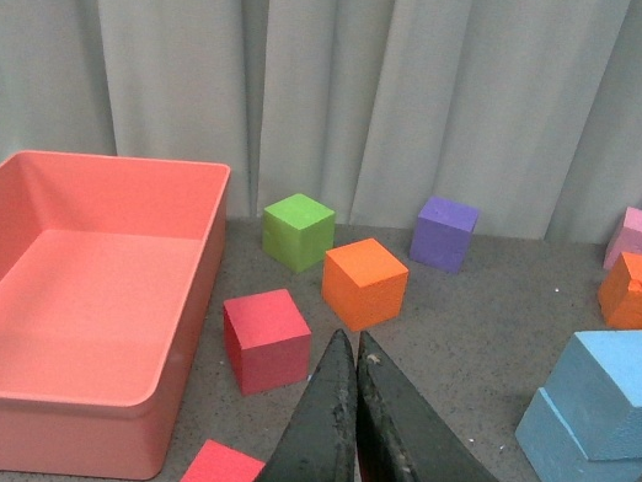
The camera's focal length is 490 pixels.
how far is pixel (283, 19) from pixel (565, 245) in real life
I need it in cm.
46.7
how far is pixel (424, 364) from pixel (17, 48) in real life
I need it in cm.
55.6
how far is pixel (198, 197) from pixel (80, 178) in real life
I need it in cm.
13.9
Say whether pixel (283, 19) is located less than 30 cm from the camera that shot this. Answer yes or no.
no
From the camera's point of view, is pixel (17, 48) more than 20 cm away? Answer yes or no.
yes
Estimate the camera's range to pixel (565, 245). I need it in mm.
677
